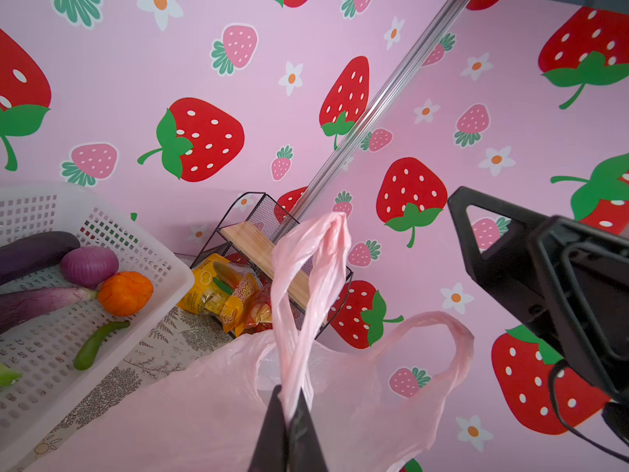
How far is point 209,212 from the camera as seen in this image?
66.6cm

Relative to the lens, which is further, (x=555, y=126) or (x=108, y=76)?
(x=555, y=126)

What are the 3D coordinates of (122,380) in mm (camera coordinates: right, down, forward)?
(-275, 194, 342)

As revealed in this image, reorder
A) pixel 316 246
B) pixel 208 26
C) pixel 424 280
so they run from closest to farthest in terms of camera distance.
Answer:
pixel 316 246 < pixel 208 26 < pixel 424 280

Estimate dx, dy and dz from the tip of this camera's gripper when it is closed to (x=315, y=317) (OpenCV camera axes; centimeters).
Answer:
(1.0, -2.7, 0.5)

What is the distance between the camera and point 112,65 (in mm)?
386

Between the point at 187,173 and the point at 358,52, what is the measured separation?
1.607ft

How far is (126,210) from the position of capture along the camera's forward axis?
521mm

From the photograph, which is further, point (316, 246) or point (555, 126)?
point (555, 126)

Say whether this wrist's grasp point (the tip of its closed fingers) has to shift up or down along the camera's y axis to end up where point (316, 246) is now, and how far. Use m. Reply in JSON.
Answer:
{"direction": "up", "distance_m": 0.050}

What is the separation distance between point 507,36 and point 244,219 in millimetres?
756

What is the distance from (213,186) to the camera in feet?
2.06

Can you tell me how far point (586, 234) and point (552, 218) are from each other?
0.62 inches

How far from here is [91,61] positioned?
367mm

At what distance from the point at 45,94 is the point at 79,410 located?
1.348 feet

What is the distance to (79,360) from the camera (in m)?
0.30

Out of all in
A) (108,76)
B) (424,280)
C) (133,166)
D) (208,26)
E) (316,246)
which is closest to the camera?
(316,246)

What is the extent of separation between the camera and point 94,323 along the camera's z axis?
364 millimetres

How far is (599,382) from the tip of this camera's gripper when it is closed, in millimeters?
147

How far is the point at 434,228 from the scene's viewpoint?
676 mm

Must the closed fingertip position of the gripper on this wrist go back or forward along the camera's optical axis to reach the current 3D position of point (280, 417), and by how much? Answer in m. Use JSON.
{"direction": "back", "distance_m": 0.017}

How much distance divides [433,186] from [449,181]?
34mm

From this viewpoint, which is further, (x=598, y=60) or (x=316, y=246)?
(x=598, y=60)

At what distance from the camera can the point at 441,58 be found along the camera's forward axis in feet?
2.44

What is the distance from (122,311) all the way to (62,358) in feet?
0.29

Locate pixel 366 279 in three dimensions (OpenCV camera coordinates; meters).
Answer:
(0.137, 0.116, 0.738)

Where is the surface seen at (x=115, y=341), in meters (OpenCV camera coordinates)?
(-0.292, 0.144, 0.352)
